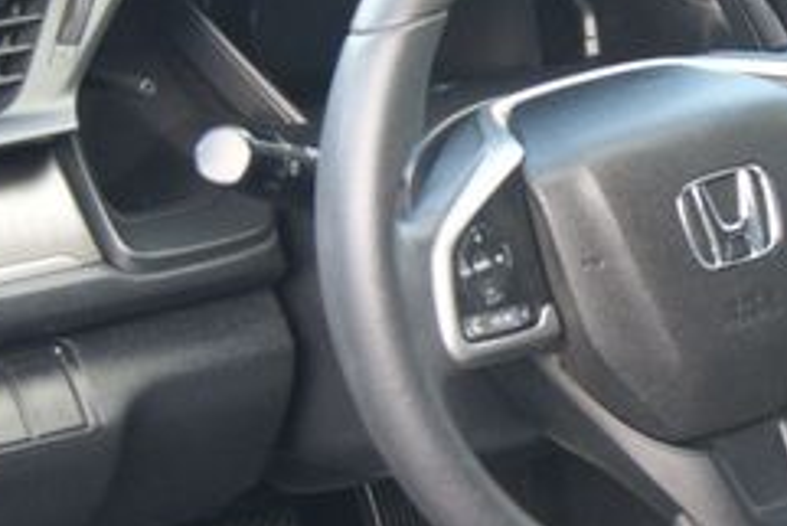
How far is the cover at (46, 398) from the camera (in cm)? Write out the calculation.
Endpoints: (36, 351), (61, 434)
True span ~ 3.7 cm
Apparent span = sqrt((61 - 36)**2 + (434 - 351)**2) = 87 px
Focal length ~ 2490 px
Depth = focal length * true span / apparent span = 2490 * 3.7 / 87 = 105.9 cm
